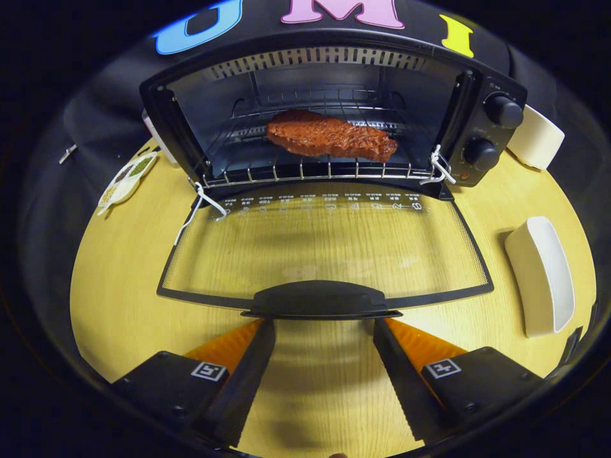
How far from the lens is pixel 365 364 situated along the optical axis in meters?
0.12

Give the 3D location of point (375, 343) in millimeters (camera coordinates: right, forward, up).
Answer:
(50, 125, -96)

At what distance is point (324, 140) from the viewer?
0.14 metres

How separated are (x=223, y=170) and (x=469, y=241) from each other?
28.5 centimetres

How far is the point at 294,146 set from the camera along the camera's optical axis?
15.0cm

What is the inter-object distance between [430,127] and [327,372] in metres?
0.27

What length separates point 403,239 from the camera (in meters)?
0.18

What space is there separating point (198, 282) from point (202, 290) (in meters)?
0.01

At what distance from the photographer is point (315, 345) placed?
5.54 inches

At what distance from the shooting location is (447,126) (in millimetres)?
128

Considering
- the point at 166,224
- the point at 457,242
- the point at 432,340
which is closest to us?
the point at 432,340

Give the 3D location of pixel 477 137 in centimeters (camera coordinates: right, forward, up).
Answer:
(15.1, 12.1, 10.0)

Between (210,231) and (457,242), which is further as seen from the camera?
(210,231)

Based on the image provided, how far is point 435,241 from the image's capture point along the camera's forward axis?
172mm

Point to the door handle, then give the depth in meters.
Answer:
[319, 299], 0.117 meters

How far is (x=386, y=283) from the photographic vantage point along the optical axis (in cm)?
15.7

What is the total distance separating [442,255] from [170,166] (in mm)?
450

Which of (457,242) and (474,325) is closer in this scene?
(474,325)

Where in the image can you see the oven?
(329,114)
